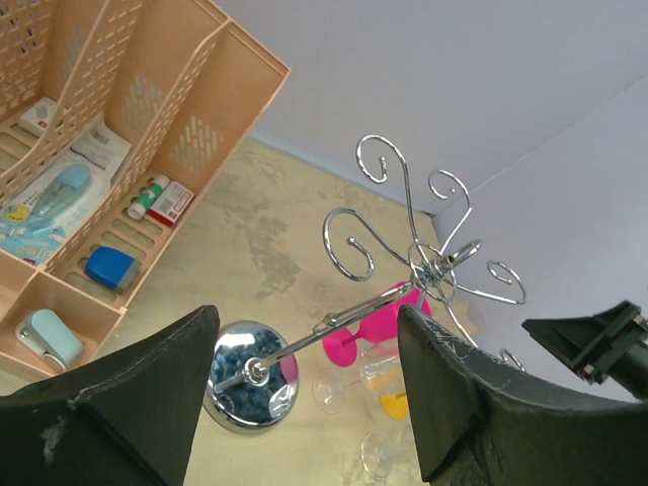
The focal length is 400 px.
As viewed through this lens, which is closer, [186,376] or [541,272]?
[186,376]

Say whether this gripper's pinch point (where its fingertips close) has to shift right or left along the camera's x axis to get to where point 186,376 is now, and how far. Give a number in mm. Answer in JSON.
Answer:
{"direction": "left", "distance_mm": 33}

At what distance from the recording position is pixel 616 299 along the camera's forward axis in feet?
2.499

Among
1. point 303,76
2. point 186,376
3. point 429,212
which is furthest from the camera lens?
point 429,212

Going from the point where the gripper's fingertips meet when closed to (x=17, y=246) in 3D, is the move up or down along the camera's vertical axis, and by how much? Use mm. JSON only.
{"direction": "up", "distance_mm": 25}

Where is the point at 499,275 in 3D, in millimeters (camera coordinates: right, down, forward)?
(417, 72, 959)

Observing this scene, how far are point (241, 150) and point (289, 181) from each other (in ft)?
0.362

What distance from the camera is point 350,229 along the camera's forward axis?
845 millimetres

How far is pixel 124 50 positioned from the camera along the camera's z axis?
0.442m

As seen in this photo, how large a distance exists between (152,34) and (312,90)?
34.8cm

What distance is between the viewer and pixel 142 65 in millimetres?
465

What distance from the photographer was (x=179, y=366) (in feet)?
0.352

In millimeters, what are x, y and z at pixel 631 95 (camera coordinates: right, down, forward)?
(639, -319, 823)

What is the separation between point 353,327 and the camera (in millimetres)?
703

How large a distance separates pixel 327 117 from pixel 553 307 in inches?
24.77

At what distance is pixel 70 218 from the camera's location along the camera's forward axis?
0.436 metres

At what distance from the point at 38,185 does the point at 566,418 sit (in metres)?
0.543

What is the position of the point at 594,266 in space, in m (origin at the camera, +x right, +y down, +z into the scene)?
(0.547, 0.042, 0.802)

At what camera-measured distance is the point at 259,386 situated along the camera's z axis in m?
0.511

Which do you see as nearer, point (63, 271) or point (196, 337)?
point (196, 337)

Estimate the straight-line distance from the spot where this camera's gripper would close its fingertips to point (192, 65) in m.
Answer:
0.342

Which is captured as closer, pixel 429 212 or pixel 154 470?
pixel 154 470

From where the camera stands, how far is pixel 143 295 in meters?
0.495

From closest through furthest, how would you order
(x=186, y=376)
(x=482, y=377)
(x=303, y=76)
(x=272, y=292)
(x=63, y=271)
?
(x=482, y=377) → (x=186, y=376) → (x=63, y=271) → (x=272, y=292) → (x=303, y=76)

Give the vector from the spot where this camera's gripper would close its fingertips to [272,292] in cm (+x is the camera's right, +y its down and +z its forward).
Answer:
(-8.1, 4.8, 48.0)

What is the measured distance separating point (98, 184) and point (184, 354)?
0.448 meters

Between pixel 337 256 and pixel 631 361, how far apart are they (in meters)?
0.478
